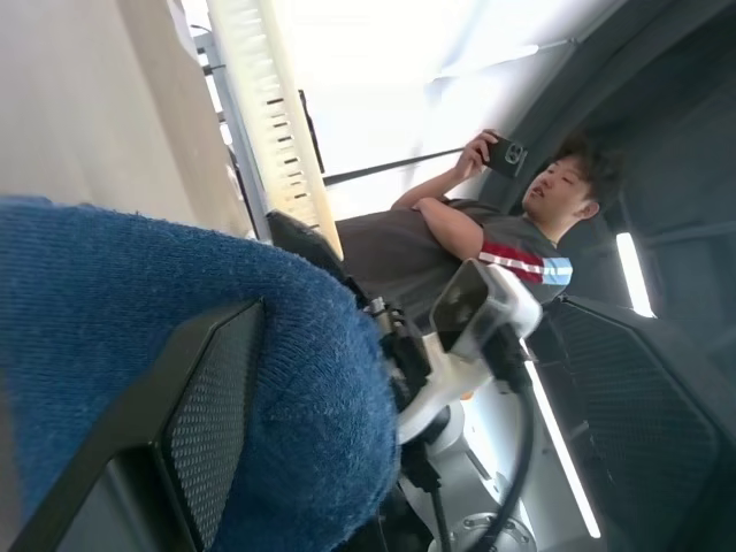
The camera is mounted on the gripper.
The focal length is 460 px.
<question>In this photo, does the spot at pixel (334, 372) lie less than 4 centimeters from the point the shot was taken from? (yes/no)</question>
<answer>no</answer>
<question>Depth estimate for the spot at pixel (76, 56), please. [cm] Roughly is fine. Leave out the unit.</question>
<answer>21</answer>
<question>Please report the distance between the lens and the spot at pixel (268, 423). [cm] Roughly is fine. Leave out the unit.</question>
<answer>10</answer>
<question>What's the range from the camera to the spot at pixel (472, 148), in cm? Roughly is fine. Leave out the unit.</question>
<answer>101</answer>
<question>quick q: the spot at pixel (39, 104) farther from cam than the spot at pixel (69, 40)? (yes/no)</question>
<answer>no</answer>
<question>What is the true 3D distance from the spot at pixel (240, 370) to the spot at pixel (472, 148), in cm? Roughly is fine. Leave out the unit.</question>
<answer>101</answer>
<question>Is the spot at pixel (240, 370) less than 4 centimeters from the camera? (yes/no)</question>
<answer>no</answer>
